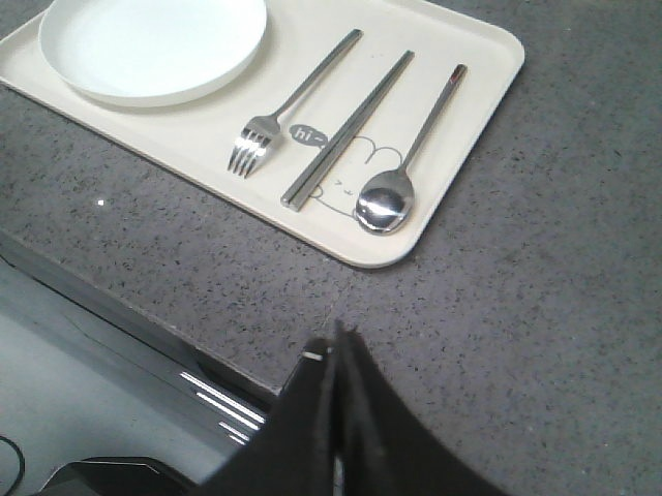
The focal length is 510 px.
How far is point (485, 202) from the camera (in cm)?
35.5
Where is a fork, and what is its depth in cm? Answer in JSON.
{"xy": [263, 128], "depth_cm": 36.7}
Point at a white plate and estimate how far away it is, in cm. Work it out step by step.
Position in the image: (125, 52)
Edge pixels: (42, 53), (253, 53)
Size in the image = 253 − 42 = 211 px
Actual size ≈ 16.7 cm
Depth = focal length × actual size / size in the image = 510 × 16.7 / 211 = 40.4 cm
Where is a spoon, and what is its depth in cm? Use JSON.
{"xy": [385, 202], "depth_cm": 34.2}
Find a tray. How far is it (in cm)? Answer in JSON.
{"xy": [187, 138], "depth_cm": 37.9}
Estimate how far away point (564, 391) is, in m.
0.287
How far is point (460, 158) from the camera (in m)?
0.362
